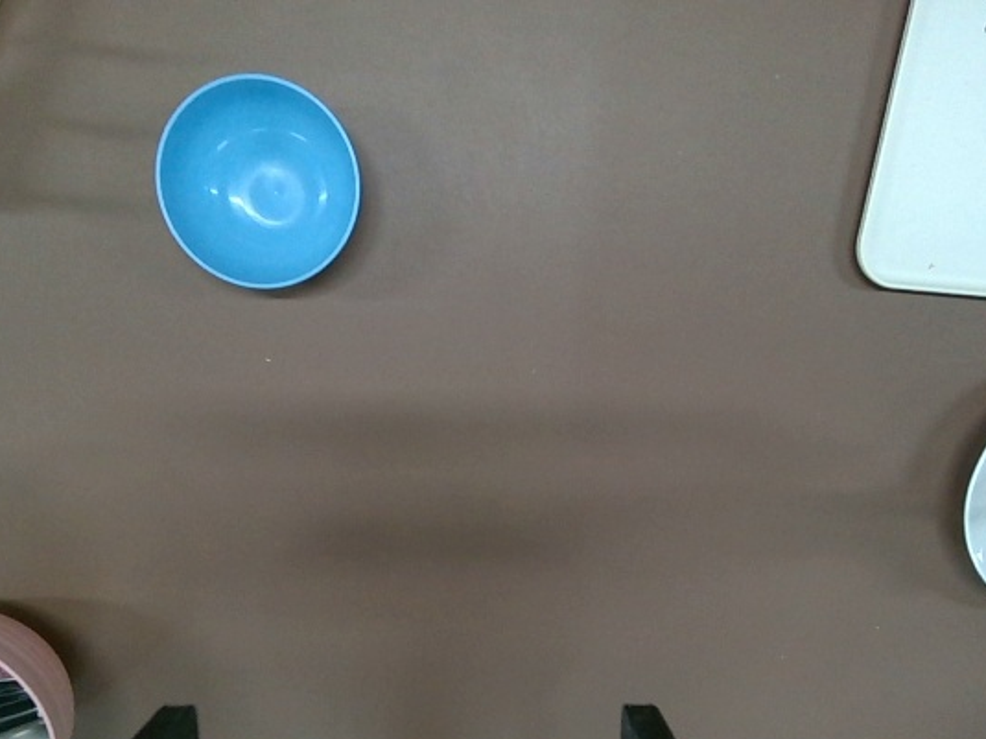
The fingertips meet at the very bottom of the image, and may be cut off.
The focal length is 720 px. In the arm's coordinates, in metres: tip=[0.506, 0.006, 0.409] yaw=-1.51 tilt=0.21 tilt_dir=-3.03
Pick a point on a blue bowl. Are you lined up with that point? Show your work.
Blue bowl: pixel (257, 164)
Going straight down, the gripper lands at: (437, 373)
Error right in the image ~ -0.122 m
Error up in the image ~ 0.154 m
Image right, in the arm's axes = (cos(yaw), sin(yaw)) = (cos(-1.51), sin(-1.51)) = (0.061, -0.998)
Image up, in the arm's axes = (-sin(yaw), cos(yaw)) = (0.998, 0.061)
Move = error right * image right + error up * image up = -0.122 * (0.061, -0.998) + 0.154 * (0.998, 0.061) = (0.146, 0.131) m
Target = tip + move = (0.506, 0.006) + (0.146, 0.131) = (0.652, 0.137) m
Length of the move = sqrt(0.146**2 + 0.131**2) = 0.196 m
Lined up (within 0.02 m)? 0.196 >= 0.02, so no
